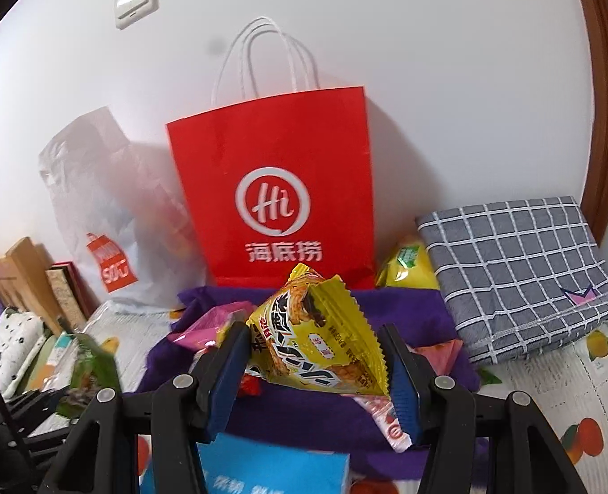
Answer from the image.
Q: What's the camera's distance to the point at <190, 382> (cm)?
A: 6.7
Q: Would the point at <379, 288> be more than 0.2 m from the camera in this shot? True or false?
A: true
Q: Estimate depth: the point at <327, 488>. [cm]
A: 12.5
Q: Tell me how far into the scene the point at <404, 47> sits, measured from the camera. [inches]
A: 11.0
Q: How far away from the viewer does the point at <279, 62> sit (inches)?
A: 12.3
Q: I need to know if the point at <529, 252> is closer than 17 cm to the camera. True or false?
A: false
